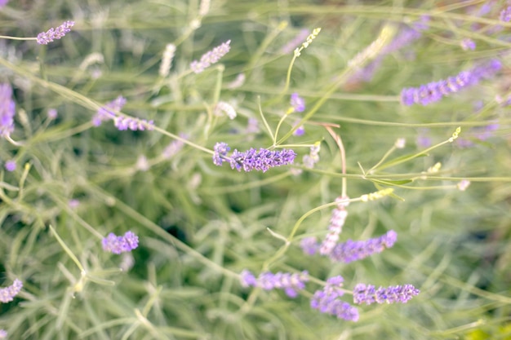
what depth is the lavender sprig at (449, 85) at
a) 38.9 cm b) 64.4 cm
a) 38.9 cm
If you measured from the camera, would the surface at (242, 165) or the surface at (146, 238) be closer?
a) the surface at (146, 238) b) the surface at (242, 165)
b) the surface at (242, 165)
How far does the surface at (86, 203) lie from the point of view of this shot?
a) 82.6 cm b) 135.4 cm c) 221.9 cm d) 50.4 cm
d) 50.4 cm
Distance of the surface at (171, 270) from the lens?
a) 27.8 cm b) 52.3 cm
b) 52.3 cm
